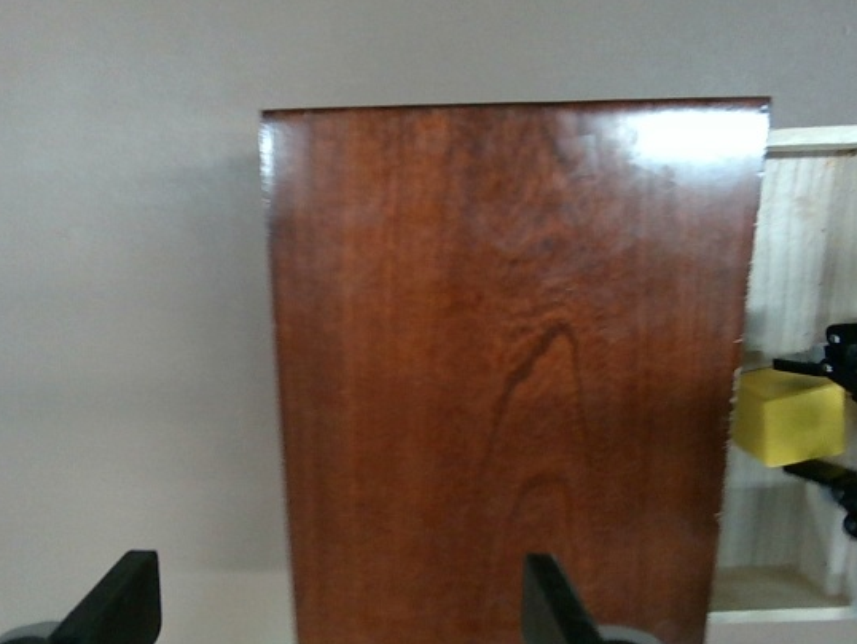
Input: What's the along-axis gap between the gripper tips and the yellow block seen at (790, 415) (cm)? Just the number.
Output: 22.4
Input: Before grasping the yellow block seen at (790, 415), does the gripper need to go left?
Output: no
